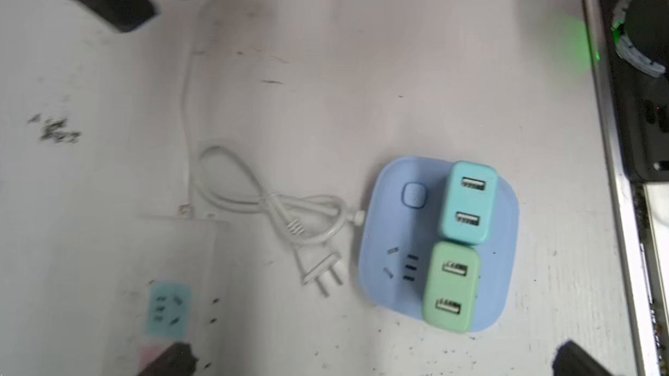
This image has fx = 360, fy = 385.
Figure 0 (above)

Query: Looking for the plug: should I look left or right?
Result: right
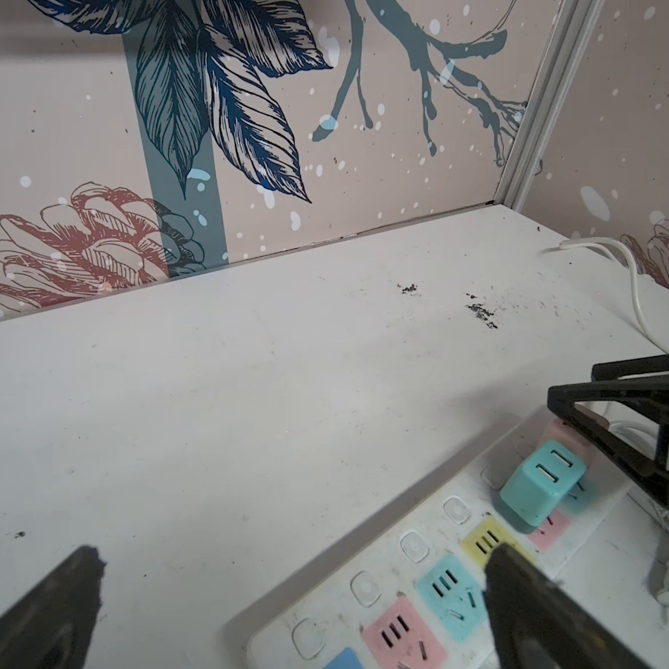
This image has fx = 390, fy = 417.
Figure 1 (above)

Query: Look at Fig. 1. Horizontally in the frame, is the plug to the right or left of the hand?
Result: right
